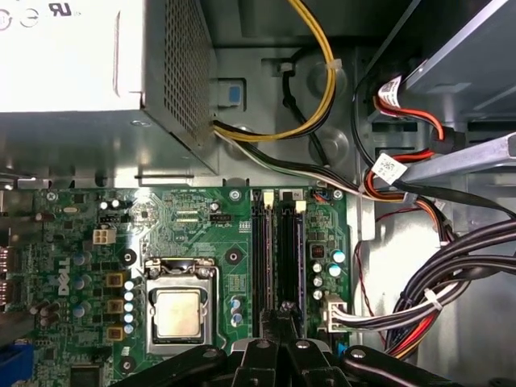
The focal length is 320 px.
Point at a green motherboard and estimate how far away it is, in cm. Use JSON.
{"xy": [131, 277], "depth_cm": 22.4}
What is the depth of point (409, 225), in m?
0.239
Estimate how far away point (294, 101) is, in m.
0.239
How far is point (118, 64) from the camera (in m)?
0.088
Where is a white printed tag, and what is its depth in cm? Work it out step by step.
Pixel: (389, 169)
Edges: (376, 161), (400, 177)
Apparent size = sqrt((400 - 376)^2 + (177 - 161)^2) = 29 px
True size ≈ 1.3 cm
Distance from the camera = focal length * true size / apparent size = 320 * 1.3 / 29 = 14.3 cm
